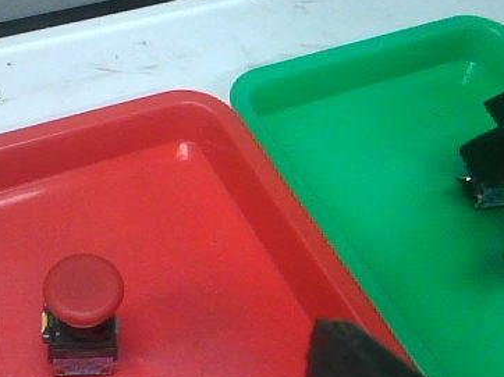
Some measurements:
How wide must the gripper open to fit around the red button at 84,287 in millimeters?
36
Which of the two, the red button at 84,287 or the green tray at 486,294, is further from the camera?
green tray
